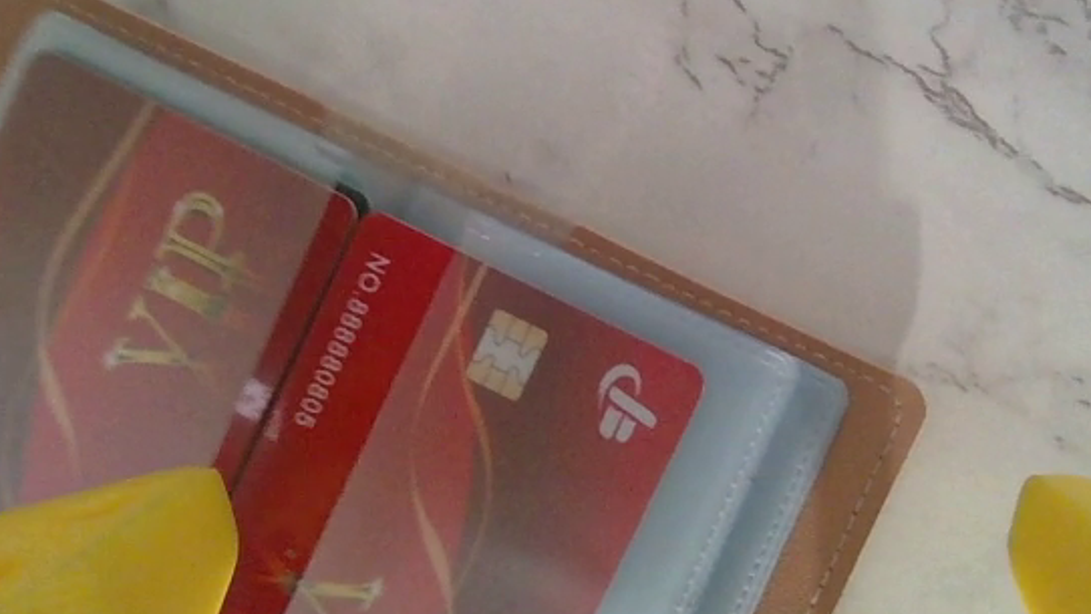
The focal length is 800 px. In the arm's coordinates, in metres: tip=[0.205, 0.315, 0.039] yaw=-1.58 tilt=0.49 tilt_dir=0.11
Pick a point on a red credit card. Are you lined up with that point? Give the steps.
Red credit card: pixel (463, 558)
Going straight down, the gripper lands at: (630, 475)
Gap right in the image ~ -0.024 m
Gap up in the image ~ -0.012 m
Image right, in the arm's axes = (cos(yaw), sin(yaw)) = (cos(-1.58), sin(-1.58)) = (-0.009, -1.000)
Image up, in the arm's axes = (-sin(yaw), cos(yaw)) = (1.000, -0.009)
Move = gap right * image right + gap up * image up = -0.024 * (-0.009, -1.000) + (-0.012) * (1.000, -0.009) = (-0.012, 0.024) m
Target = tip + move = (0.205, 0.315) + (-0.012, 0.024) = (0.193, 0.339) m
Distance to move = sqrt((-0.012)**2 + 0.024**2) = 0.027 m
Lined up (within 0.02 m)? 0.027 >= 0.02, so no
